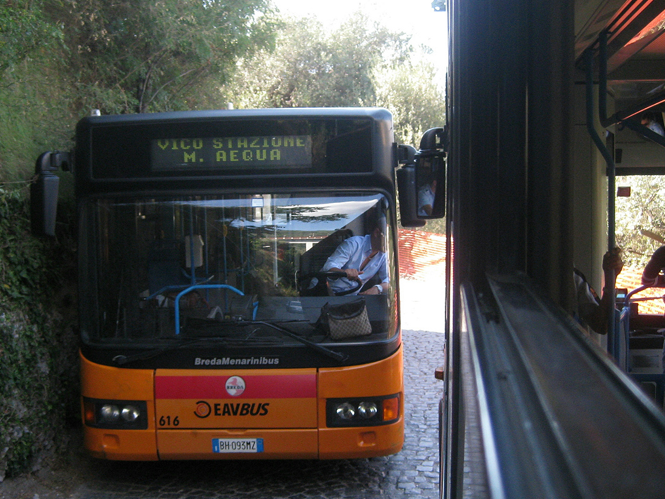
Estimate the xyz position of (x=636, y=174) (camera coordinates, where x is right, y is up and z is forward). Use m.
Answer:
(1.13, 0.28, 2.76)

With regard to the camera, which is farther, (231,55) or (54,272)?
(231,55)

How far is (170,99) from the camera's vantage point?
1224cm

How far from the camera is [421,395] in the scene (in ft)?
28.9

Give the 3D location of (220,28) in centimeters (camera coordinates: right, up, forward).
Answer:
(-179, 353, 1187)

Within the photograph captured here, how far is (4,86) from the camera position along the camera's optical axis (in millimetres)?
5875

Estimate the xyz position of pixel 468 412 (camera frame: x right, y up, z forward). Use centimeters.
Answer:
(16, -19, 88)

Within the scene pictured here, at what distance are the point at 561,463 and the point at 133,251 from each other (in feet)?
17.1

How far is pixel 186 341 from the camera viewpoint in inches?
209

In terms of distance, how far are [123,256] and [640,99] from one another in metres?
4.06

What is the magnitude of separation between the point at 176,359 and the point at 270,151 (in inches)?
65.7

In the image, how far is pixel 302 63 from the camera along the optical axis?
86.9ft

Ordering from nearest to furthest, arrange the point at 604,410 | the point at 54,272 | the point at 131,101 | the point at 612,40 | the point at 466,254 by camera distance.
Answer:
the point at 604,410, the point at 466,254, the point at 612,40, the point at 54,272, the point at 131,101

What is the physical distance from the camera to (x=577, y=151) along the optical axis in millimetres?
1958

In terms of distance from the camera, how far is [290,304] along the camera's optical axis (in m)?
5.41

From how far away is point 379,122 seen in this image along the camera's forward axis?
18.0ft

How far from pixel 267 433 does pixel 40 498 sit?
1839mm

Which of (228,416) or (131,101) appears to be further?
(131,101)

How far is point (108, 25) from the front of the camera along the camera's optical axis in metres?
10.9

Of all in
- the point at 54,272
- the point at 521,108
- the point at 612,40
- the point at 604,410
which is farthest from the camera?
the point at 54,272

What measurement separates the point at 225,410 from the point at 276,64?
22.0 meters

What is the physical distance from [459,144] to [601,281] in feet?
2.22

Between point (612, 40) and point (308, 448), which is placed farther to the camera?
point (308, 448)
